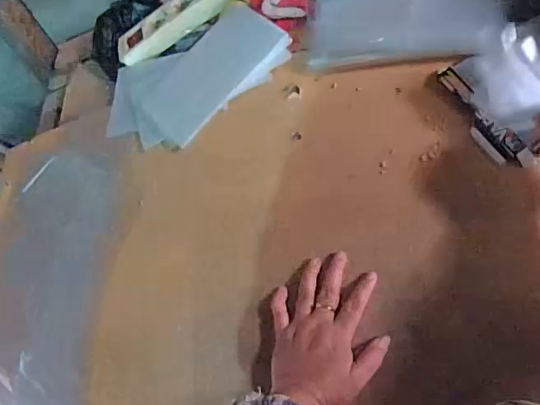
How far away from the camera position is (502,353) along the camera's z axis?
431 millimetres

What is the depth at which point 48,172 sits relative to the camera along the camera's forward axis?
706 mm

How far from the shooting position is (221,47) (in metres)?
0.661

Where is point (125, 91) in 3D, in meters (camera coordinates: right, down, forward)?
(-0.217, -0.162, 0.705)

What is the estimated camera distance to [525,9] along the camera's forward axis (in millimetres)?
557

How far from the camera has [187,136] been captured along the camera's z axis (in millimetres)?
637

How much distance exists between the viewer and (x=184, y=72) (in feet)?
2.190

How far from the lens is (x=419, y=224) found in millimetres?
502

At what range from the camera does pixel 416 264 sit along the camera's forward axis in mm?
490

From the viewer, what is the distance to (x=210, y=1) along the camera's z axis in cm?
69.3
